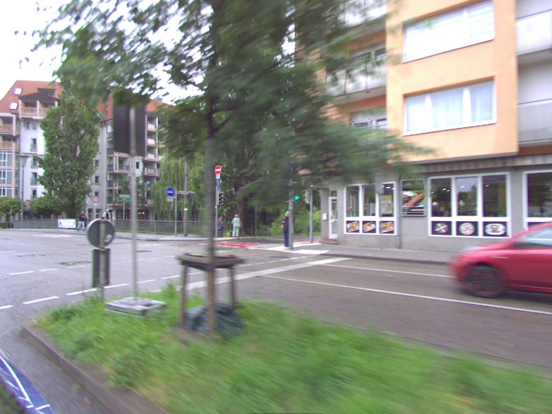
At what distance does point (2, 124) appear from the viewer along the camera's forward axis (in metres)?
58.1

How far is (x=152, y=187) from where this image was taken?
60.7 m

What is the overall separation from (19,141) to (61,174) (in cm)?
1926

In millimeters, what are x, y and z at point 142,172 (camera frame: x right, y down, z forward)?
(-24887, -6277, 65572)

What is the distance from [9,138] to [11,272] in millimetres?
62471

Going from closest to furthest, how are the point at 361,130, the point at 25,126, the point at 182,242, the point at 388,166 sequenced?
1. the point at 361,130
2. the point at 388,166
3. the point at 182,242
4. the point at 25,126

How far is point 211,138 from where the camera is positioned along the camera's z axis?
3522 millimetres

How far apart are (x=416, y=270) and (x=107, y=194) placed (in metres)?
61.6

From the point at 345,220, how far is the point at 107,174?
55.6 metres

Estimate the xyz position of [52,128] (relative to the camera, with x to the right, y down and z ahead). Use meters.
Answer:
(-29.82, -10.24, 47.17)

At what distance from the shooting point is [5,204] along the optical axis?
5283 centimetres

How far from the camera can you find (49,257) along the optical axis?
13.8 metres

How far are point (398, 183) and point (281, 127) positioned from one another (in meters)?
1.13

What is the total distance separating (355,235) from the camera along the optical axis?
16106mm

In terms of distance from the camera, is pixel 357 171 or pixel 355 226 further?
pixel 355 226

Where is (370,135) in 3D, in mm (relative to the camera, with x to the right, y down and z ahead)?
(639, -462, 2280)

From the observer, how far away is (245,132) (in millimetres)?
3135

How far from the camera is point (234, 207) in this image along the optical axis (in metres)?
26.9

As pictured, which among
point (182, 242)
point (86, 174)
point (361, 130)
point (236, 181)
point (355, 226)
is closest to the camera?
point (361, 130)

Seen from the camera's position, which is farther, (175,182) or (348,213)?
(175,182)

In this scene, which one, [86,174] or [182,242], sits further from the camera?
[86,174]

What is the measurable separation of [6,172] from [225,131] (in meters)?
68.5

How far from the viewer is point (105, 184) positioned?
205 feet
